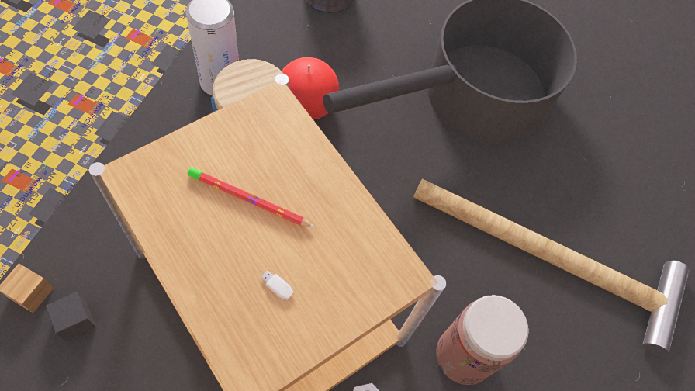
The photo places the pot at (491, 61) at a depth of 867 mm.
Measured in 3D, the distance from the hammer at (576, 264) to the can at (212, 38) is 490 mm.
Measured in 3D, the distance from the spot at pixel (344, 202) to the pot at (491, 61) is 435 mm.
